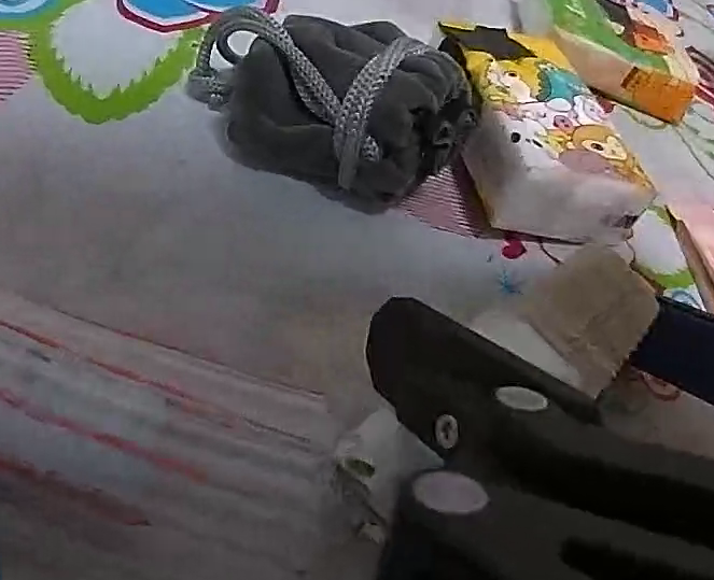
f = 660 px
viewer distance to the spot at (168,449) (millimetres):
119
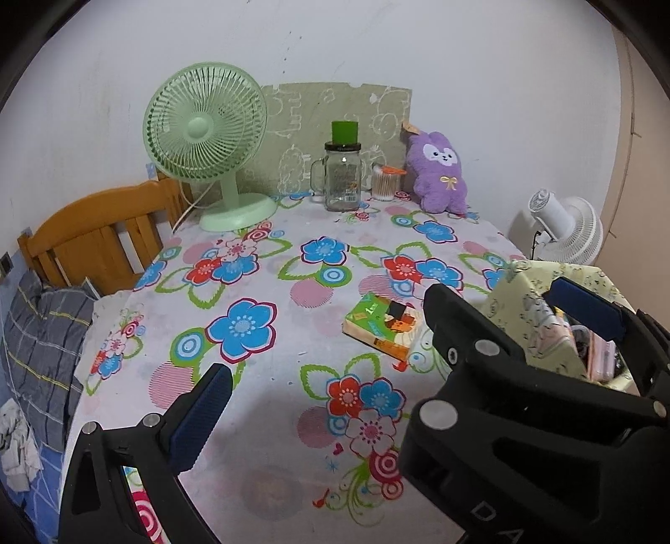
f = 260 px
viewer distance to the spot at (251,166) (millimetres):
559
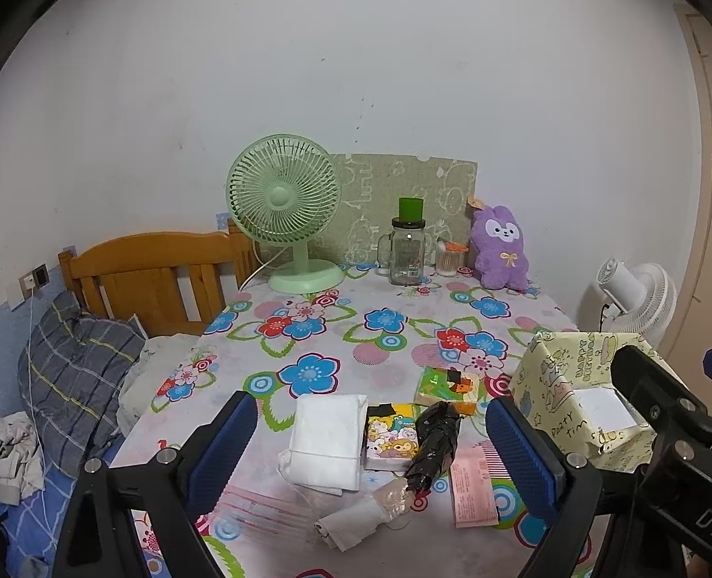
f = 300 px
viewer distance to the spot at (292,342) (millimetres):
464
